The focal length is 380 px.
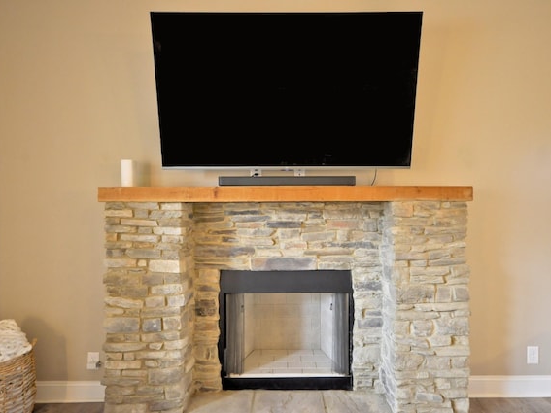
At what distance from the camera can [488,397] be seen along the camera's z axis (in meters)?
2.42

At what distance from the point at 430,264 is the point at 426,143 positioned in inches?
31.0

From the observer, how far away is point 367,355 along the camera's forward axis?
2.39 meters

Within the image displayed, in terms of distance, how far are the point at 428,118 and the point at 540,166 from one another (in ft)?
2.61

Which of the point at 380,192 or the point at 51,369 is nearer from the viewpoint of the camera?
the point at 380,192

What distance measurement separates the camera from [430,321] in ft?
6.88

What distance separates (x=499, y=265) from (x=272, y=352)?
1.60m

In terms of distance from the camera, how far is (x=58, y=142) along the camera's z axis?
2.44 m

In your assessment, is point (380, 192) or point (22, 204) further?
point (22, 204)

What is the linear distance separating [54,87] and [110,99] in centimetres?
36

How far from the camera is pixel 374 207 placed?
7.69ft

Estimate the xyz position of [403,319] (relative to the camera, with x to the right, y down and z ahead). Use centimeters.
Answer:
(72, 63, 210)

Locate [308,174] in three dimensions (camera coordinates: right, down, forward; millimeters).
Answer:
(210, -202, 2399)

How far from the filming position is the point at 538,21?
7.74 feet

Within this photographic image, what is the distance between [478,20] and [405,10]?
1.54 ft

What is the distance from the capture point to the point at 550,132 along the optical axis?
2390 millimetres

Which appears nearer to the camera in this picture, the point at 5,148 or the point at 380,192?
the point at 380,192

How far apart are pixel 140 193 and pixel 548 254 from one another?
2.55 metres

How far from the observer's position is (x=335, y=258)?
7.77ft

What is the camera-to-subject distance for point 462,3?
2.36 m

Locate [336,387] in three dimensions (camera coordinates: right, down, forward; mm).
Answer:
(393, 1156, 2427)
